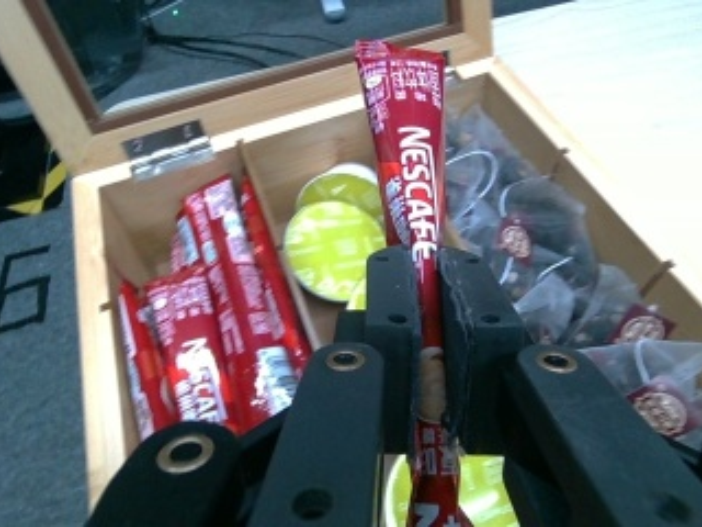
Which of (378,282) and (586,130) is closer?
(378,282)

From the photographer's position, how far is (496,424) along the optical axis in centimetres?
8.0

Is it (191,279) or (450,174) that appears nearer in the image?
(191,279)

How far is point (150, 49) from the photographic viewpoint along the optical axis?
1.623 metres

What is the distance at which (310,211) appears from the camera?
0.238m

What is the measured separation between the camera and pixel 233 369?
0.588 ft

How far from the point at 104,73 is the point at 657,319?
1.719 m

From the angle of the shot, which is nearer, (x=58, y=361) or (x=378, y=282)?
(x=378, y=282)

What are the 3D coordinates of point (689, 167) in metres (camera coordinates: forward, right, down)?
(0.301, 0.226, -0.064)

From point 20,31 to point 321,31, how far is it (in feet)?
5.172

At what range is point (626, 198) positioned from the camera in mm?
197

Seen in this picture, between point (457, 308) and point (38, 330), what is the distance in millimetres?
1130

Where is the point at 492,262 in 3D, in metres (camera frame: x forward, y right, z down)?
(0.197, 0.059, 0.000)

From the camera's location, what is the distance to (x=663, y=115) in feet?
1.086

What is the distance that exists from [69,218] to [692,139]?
124.6 cm

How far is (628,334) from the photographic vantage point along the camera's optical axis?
18.0cm

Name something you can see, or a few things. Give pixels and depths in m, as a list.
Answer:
- wooden tea box [97,286]: 0.195 m

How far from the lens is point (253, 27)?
65.31 inches
